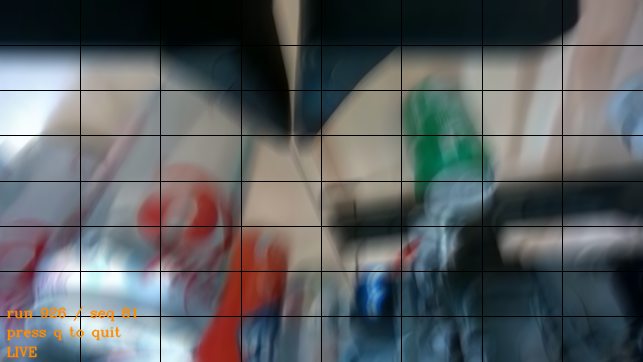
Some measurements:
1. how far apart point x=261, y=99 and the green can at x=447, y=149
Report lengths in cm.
about 22.0 centimeters
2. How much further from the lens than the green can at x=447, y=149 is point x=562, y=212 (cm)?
about 18.7 centimeters
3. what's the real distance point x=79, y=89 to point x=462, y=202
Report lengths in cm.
about 27.7 centimeters
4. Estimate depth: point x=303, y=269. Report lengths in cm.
about 32.7 centimeters
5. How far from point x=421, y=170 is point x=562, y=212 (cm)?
about 30.4 centimeters
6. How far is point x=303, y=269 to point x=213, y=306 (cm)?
about 21.0 centimeters
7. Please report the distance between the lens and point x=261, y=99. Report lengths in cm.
about 7.4 centimeters
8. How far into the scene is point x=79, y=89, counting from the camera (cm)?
about 18.5 centimeters
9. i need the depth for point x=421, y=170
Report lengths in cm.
about 27.6 centimeters
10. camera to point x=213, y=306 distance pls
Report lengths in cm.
about 12.2 centimeters
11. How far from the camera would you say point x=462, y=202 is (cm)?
about 27.9 centimeters
